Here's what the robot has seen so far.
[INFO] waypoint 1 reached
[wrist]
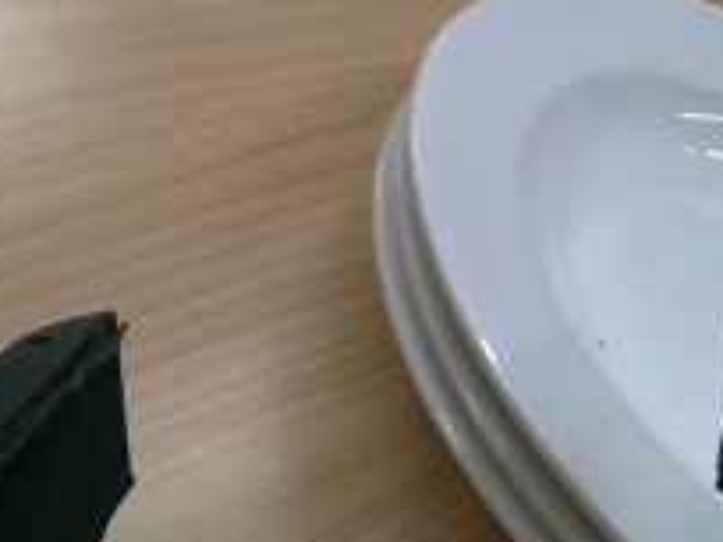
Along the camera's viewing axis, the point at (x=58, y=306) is 0.164 m out.
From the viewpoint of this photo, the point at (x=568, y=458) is 0.117 m away.
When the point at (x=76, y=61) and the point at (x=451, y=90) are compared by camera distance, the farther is the point at (x=76, y=61).
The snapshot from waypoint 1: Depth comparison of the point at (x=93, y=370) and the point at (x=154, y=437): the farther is the point at (x=154, y=437).
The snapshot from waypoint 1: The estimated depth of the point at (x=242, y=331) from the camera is 0.174 m.
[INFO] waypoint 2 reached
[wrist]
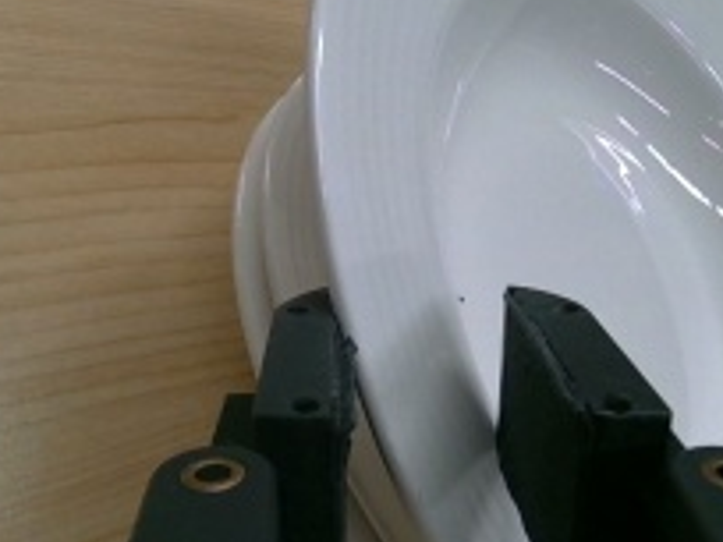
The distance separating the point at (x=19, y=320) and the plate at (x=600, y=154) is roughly 0.150 m.
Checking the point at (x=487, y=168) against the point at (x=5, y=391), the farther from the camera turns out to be the point at (x=487, y=168).
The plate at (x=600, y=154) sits 0.209 m from the camera.
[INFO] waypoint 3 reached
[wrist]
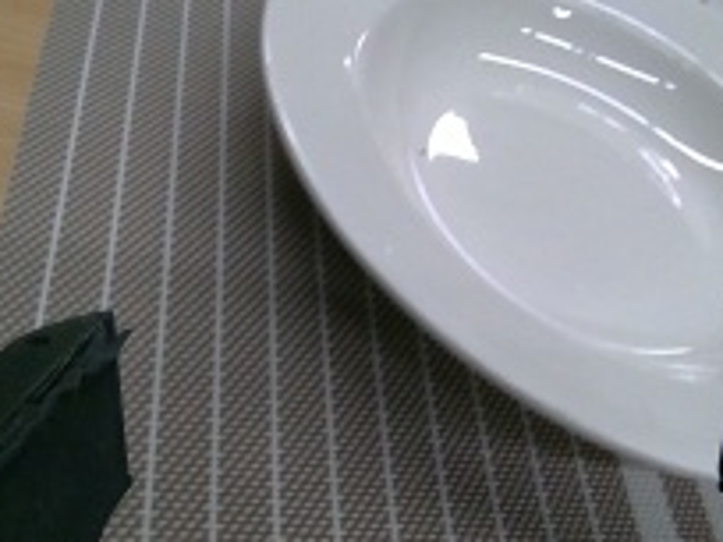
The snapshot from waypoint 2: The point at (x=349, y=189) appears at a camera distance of 0.099 m.
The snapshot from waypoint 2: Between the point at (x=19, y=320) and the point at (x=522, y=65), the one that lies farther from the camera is the point at (x=522, y=65).
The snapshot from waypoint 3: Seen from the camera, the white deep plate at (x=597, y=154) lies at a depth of 0.265 m.
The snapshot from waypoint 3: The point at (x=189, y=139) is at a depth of 0.210 m.
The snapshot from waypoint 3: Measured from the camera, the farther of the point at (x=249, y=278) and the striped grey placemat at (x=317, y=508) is the point at (x=249, y=278).
